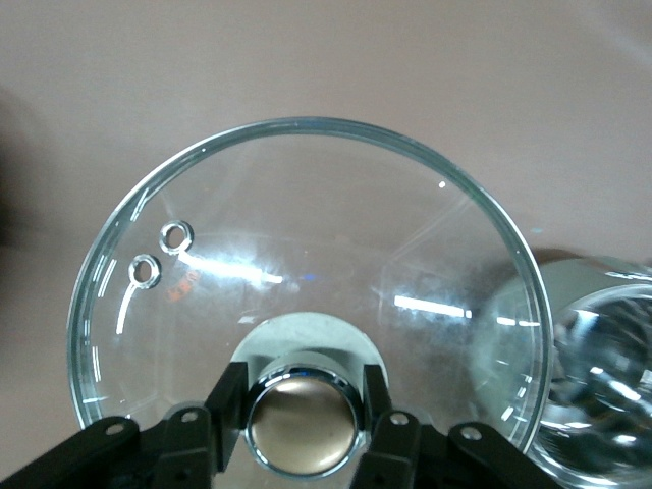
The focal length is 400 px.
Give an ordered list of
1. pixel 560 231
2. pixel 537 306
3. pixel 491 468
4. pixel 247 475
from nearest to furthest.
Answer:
pixel 491 468 → pixel 537 306 → pixel 247 475 → pixel 560 231

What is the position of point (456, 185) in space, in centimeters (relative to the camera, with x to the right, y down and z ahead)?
(6.4, -3.2, 19.7)

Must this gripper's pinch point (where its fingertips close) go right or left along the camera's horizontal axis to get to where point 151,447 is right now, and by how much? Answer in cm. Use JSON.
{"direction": "left", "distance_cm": 3.9}

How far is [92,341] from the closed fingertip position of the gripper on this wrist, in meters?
0.111

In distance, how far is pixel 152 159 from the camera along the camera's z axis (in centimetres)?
49.4

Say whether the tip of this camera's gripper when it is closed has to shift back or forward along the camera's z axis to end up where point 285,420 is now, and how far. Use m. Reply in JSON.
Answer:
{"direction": "back", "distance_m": 0.029}

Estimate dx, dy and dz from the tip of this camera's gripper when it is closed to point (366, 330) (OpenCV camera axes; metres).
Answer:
(0.040, 0.002, 0.149)

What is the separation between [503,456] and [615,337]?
436 mm

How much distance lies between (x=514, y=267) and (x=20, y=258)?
0.588 metres

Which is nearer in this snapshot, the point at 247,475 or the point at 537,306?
the point at 537,306

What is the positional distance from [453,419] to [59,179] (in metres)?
0.527

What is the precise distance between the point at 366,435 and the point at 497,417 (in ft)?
0.341

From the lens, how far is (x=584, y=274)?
424 mm

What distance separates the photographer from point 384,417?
11.8cm

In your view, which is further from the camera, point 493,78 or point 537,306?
point 493,78

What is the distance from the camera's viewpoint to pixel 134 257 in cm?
19.7

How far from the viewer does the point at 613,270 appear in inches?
16.59

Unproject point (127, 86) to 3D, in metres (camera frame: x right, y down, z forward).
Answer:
(-0.246, -0.199, 0.479)

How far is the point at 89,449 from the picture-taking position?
9.7 cm

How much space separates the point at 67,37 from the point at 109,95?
0.261 feet

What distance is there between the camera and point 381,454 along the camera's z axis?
0.303 feet

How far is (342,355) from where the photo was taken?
0.151m

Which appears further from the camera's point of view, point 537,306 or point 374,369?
point 537,306

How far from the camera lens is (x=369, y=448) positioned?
97 mm

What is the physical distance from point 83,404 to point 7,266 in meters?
0.450

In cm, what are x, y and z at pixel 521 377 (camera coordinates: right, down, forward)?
(9.9, 6.6, 20.2)

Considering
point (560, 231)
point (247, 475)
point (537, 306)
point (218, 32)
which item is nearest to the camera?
point (537, 306)
